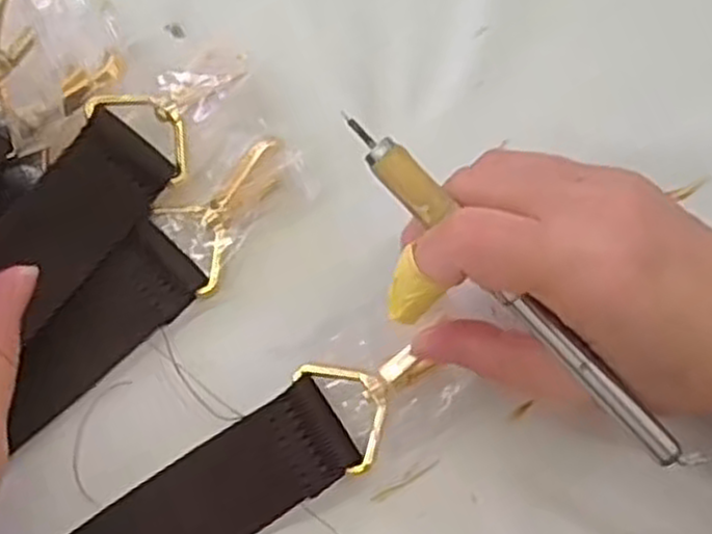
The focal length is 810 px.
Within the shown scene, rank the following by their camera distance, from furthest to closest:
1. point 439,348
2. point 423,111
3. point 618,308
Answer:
1. point 423,111
2. point 439,348
3. point 618,308

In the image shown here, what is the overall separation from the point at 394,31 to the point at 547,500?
0.198 m

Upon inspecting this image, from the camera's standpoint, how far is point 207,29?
1.133ft

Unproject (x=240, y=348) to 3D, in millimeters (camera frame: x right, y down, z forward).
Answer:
(-43, 31, 304)

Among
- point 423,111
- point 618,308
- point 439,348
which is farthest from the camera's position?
point 423,111

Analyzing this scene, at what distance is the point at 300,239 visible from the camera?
314mm

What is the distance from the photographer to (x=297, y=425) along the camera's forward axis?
0.276m

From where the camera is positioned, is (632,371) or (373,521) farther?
(373,521)

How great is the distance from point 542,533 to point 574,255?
10.8cm

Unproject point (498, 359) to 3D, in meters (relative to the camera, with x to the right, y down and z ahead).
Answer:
(0.045, 0.029, 0.255)

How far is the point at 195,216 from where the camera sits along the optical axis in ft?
0.982

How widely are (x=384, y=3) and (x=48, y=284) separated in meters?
0.181

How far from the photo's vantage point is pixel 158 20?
0.344 metres

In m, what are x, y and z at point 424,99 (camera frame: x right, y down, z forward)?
(0.028, -0.069, 0.334)

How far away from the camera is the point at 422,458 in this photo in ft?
0.911

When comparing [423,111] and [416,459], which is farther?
[423,111]

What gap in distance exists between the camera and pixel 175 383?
11.35 inches

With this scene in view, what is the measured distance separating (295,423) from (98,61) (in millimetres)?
147

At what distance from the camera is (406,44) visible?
344mm

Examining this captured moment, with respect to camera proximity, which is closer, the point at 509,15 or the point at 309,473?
the point at 309,473

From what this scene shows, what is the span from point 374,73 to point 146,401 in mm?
161

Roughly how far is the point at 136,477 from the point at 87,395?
0.111ft

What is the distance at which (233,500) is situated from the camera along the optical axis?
0.275m
